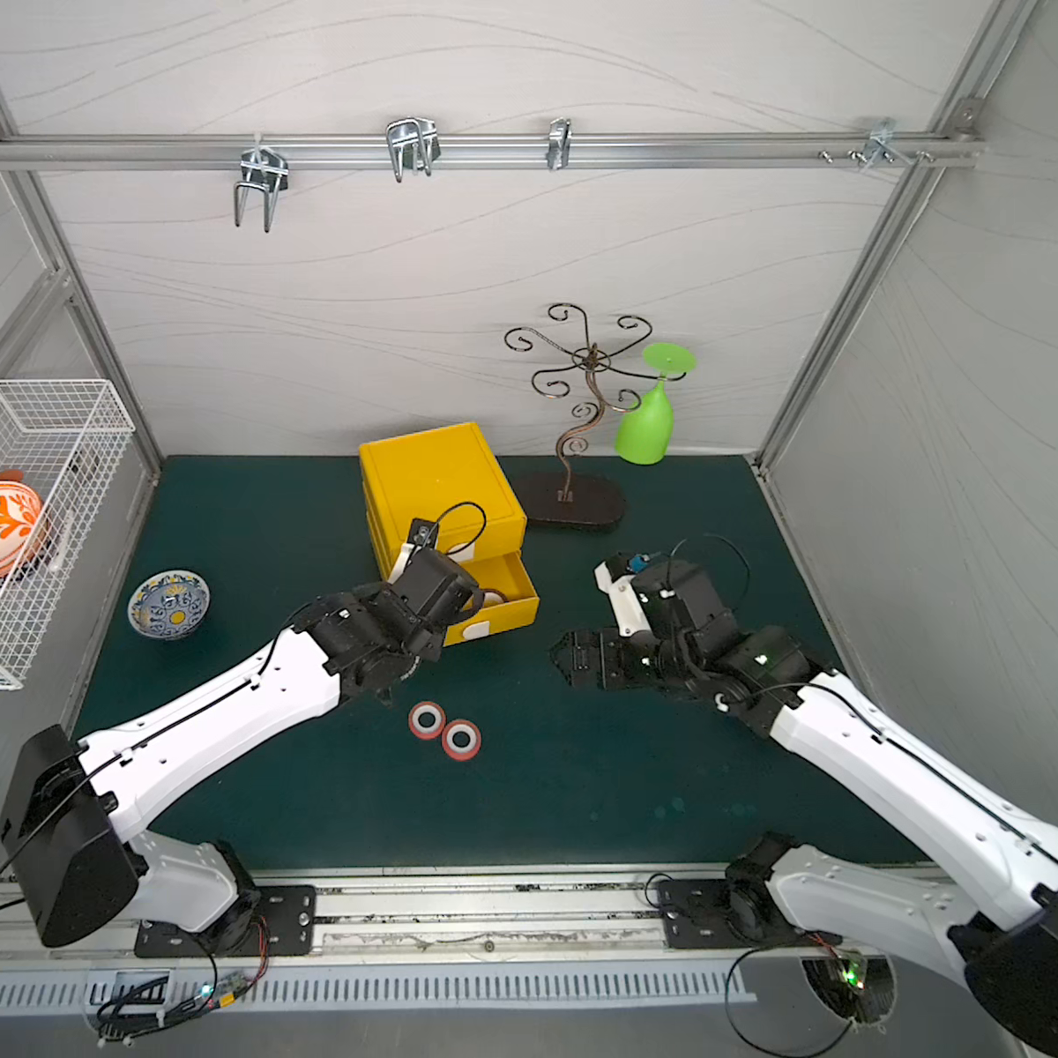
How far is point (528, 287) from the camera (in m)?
1.004
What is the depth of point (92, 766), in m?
0.421
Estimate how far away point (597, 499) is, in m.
1.157
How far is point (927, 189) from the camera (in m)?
0.866
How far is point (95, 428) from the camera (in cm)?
74.1
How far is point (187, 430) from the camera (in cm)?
120.1
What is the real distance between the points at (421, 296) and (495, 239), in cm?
14.4
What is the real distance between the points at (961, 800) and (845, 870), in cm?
20.0
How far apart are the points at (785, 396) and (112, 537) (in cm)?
124.5
